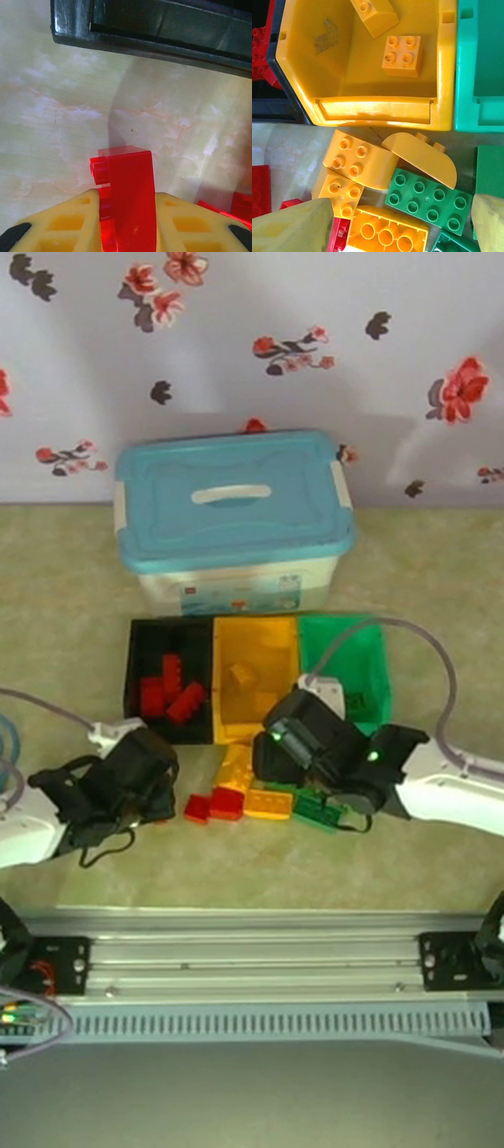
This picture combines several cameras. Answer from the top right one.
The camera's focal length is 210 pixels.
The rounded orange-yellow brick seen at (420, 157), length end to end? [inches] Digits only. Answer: 2.2
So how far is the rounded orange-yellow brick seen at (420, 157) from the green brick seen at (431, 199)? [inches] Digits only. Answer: 1.4
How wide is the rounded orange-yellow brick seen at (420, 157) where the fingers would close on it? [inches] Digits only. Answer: 0.8
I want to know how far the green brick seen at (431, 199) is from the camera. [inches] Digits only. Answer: 6.2
